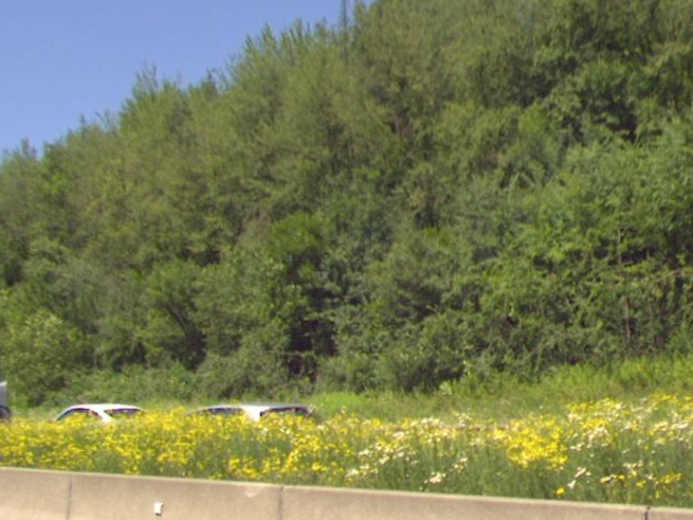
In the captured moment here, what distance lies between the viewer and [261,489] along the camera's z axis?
8.82 metres

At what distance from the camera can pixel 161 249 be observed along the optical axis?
6710cm

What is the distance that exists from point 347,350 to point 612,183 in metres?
15.9

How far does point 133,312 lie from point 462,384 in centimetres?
3280

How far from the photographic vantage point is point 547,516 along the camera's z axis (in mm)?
6557

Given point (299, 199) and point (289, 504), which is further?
point (299, 199)

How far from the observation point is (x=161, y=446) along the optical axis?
36.8 ft

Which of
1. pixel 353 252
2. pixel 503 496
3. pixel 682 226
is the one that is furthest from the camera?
pixel 353 252

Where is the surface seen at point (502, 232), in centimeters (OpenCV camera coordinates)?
(653, -114, 4407)

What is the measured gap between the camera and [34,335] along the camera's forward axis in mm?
69246

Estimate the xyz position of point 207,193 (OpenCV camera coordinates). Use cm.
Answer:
(-824, -377, 6621)

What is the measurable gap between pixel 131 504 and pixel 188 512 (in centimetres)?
100

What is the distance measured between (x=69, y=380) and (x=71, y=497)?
194 feet

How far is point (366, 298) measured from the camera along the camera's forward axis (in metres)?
50.9

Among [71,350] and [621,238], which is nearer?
[621,238]

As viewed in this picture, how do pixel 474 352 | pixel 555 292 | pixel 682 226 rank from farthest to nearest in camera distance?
pixel 474 352 > pixel 555 292 > pixel 682 226

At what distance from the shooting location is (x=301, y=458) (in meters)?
8.99

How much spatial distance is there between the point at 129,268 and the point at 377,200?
70.4ft

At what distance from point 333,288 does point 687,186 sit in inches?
853

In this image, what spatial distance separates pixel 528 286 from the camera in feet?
127

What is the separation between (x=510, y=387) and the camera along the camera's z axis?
37861 mm

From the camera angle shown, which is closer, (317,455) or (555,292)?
(317,455)

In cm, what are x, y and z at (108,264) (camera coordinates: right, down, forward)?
(-1664, 47, 7764)
